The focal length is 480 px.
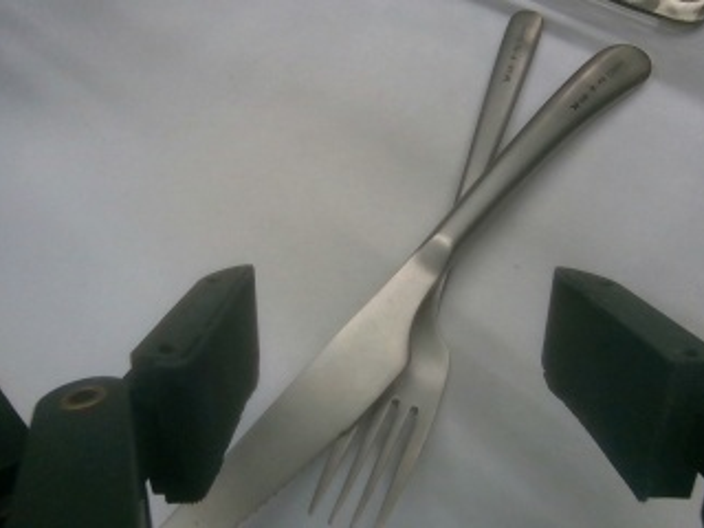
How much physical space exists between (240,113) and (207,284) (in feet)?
0.401

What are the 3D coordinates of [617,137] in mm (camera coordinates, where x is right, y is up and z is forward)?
(91, 44, 162)

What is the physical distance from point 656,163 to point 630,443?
0.387 feet

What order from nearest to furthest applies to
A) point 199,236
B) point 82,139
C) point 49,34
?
1. point 199,236
2. point 82,139
3. point 49,34

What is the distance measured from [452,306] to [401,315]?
0.020 m

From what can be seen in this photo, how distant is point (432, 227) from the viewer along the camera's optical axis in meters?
0.161

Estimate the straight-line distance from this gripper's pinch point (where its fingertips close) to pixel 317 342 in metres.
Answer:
0.050

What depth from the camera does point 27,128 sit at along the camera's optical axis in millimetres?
210

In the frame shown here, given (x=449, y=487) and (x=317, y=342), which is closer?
(x=449, y=487)

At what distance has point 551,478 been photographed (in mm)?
129

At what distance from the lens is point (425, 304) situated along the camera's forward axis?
145 millimetres

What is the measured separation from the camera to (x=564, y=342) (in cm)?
9.1

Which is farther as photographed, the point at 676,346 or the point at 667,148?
the point at 667,148

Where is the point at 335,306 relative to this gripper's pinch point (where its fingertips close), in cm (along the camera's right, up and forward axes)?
(-1.6, -0.7, 4.5)

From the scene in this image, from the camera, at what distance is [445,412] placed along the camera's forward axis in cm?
13.9

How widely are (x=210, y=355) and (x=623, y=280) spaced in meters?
0.127

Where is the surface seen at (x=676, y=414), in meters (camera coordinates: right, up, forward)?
(0.046, -0.021, 0.066)

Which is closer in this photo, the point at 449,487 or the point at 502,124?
the point at 449,487

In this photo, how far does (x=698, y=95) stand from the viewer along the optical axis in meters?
0.163

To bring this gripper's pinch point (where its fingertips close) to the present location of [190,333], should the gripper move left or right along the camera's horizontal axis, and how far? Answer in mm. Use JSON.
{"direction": "left", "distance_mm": 35}

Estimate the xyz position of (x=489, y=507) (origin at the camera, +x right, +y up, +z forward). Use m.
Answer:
(0.037, -0.066, 0.129)

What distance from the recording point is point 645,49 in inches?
6.81

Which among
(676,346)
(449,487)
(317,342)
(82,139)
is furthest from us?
(82,139)

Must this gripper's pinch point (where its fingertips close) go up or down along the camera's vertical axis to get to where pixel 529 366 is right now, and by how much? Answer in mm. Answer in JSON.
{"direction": "down", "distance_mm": 24}

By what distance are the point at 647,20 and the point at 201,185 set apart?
17.9 centimetres

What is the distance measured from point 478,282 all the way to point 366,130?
72 mm

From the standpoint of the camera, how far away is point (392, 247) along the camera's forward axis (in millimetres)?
161
